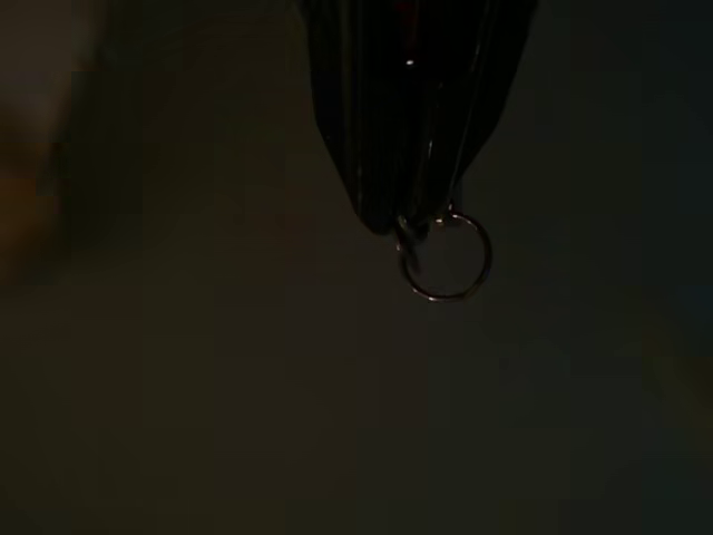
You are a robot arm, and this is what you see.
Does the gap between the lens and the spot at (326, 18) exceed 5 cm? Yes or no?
yes
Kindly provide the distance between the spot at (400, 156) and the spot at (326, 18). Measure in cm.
Just about 2.5 cm.
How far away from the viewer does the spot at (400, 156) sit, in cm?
7.8 cm.
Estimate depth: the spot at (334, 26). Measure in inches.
That's 2.5 in.
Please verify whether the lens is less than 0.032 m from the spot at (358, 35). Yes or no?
no
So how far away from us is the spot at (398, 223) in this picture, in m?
Around 0.097 m.
